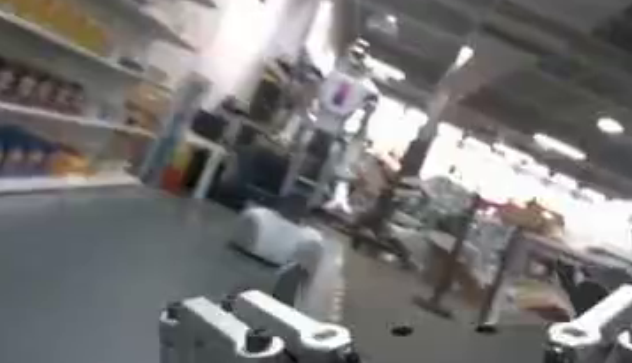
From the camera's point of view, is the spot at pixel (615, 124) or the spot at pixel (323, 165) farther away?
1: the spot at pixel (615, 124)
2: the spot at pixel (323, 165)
1
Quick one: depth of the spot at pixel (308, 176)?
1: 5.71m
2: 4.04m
2
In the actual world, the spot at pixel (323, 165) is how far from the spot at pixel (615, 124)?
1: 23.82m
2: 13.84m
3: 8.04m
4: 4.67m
4
